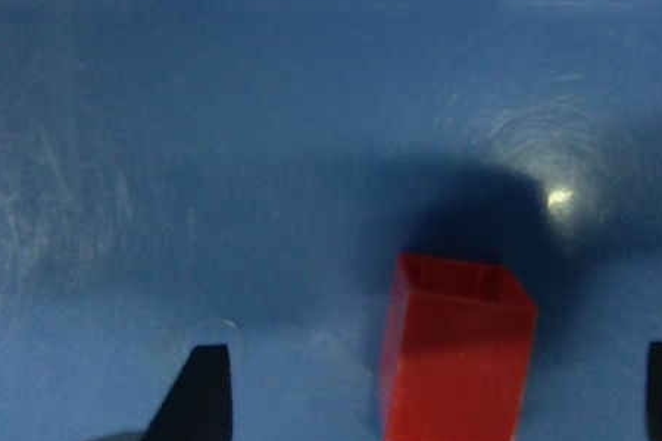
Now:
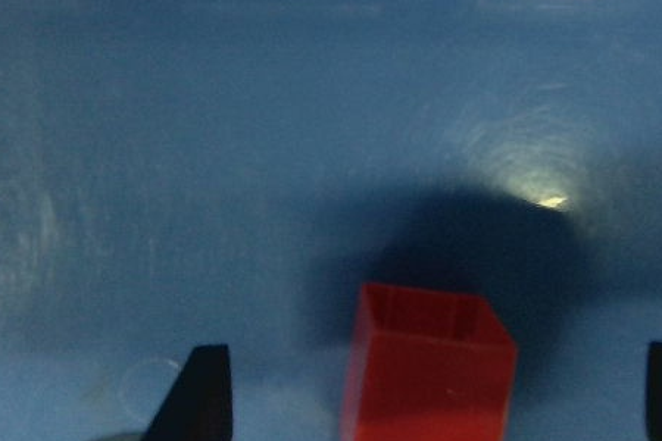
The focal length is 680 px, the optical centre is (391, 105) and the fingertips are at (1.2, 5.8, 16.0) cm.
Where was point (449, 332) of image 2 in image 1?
[477, 294]
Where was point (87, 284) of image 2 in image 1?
[156, 250]
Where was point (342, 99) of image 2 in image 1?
[376, 86]
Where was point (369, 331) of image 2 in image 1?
[406, 291]
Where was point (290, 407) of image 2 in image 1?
[335, 352]
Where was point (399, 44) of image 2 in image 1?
[428, 38]
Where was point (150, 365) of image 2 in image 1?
[211, 324]
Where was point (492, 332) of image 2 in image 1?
[515, 296]
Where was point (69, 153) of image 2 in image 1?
[138, 135]
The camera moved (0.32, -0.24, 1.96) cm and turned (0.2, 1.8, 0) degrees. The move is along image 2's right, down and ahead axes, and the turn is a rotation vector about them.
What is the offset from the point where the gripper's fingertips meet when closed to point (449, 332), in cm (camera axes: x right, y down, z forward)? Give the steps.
Match in image 1: (477, 294)
Lens distortion: small
With the camera's turn undone = (477, 294) rotated by (-0.2, -1.8, 0) degrees = (455, 296)
Parallax in y = 296 - 332 = -36 px
Pixels from centre = 296 - 105 = 191 px
Depth = (focal length · move down - pixels from centre · move ahead) / parallax = (680 · (-0.24) - 191 · 1.96) / (-36) = (-163.2 - 374.36) / (-36) = -537.56 / (-36) = 14.9 cm
Right of the camera = (x - centre x) · depth / focal length = (449 - 391) · 14.9 / 680 = 1.3 cm
Down from the camera = (y - centre y) · depth / focal length = (332 - 105) · 14.9 / 680 = 5.0 cm
Offset = (right, down, depth) - fingertips = (1.3, 5.0, 14.9) - (1.2, 5.8, 16.0) = (0.1, -0.8, -1.1) cm
Would the fingertips close on that exact spot? yes
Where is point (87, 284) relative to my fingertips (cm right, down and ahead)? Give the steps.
Match in image 1: (156, 250)
Lens distortion: small
With the camera's turn undone = (156, 250) rotated by (-0.2, -1.8, 0) degrees = (132, 254)
Parallax in x = 132 - 87 = 45 px
Pixels from centre = 132 - 391 = -259 px
Depth = (focal length · move right - pixels from centre · move ahead) / parallax = (680 · 0.32 - (-259) · 1.96) / 45 = (217.6 - (-507.64)) / 45 = 725.24 / 45 = 16.1 cm
Right of the camera = (x - centre x) · depth / focal length = (87 - 391) · 16.1 / 680 = -7.2 cm
Down from the camera = (y - centre y) · depth / focal length = (284 - 105) · 16.1 / 680 = 4.2 cm
Offset = (right, down, depth) - fingertips = (-7.2, 4.2, 16.1) - (1.2, 5.8, 16.0) = (-8.4, -1.6, 0.1) cm
Would the fingertips close on that exact spot? no
